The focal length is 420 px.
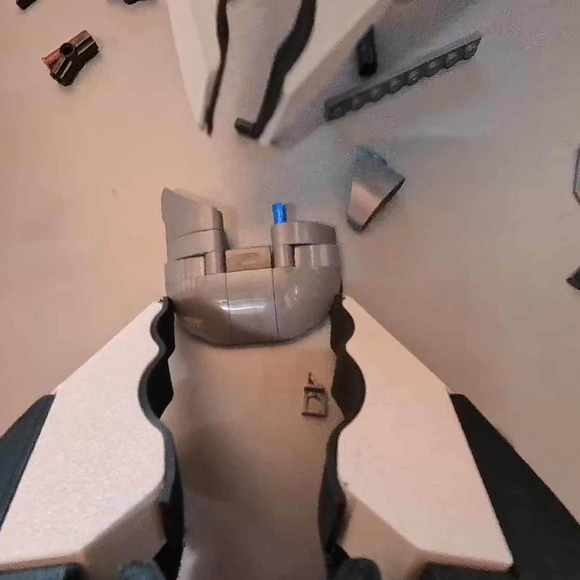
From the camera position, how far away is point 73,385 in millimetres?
88

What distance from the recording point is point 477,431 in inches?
3.25

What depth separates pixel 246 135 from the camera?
0.590 ft

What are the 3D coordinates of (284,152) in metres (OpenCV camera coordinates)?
(-0.004, -0.053, 0.177)

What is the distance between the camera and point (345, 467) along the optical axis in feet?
0.236

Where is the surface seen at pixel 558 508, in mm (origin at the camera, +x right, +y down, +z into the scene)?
(43, 36, 68)

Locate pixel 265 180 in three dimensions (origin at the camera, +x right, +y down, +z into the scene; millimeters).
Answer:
(-11, -42, 173)

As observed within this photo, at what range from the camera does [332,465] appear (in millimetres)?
73

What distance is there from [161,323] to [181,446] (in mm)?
51

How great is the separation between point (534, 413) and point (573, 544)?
0.090m

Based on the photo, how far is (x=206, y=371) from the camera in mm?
149

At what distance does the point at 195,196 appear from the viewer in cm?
17.2

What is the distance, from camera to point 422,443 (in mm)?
79

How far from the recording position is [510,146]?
175mm
